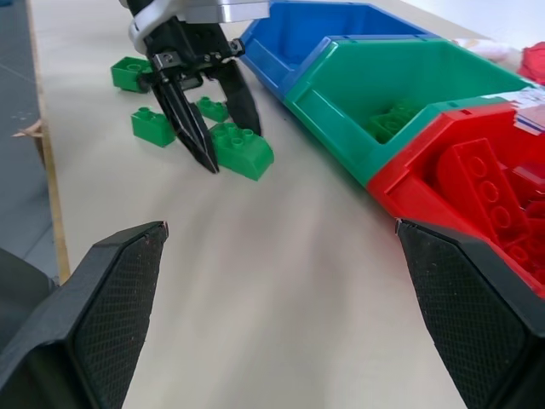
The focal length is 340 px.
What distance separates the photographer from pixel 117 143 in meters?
0.28

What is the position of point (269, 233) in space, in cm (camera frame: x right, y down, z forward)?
(0.2, 2.1, 22.7)

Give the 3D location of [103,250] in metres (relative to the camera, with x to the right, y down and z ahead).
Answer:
(-0.036, 0.010, 0.073)

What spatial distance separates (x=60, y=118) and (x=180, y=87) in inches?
5.03

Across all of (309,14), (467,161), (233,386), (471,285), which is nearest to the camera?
(471,285)

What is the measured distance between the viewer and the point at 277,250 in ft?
0.71

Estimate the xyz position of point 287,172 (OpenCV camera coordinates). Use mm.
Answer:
(17, -25, 277)

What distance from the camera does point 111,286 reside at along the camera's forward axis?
66 mm

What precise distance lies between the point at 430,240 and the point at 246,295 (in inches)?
5.01

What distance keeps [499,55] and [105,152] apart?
0.66 m

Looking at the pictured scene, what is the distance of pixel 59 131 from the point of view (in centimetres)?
28.3

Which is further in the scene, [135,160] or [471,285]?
[135,160]

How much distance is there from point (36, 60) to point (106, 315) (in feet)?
1.38

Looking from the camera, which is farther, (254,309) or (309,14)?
(309,14)

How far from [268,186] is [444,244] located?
0.19 meters

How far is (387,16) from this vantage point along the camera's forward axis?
14.61 inches

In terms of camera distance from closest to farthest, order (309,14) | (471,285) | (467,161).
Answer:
(471,285)
(467,161)
(309,14)

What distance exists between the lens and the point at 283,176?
273mm

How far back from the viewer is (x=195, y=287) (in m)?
0.19

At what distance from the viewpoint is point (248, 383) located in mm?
157

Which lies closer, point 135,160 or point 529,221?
point 529,221

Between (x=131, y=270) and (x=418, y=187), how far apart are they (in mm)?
187

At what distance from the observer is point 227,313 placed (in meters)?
0.18
